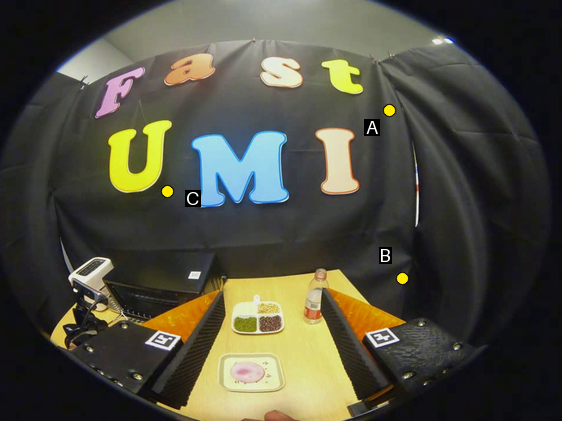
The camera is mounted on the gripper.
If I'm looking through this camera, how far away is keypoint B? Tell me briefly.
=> The camera is 77.6 cm from keypoint B.
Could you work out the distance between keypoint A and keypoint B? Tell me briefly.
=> Straight line: 93.9 cm.
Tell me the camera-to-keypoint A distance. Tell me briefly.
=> Approximately 64.7 cm.
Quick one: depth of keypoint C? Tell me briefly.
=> Depth: 61.4 cm.
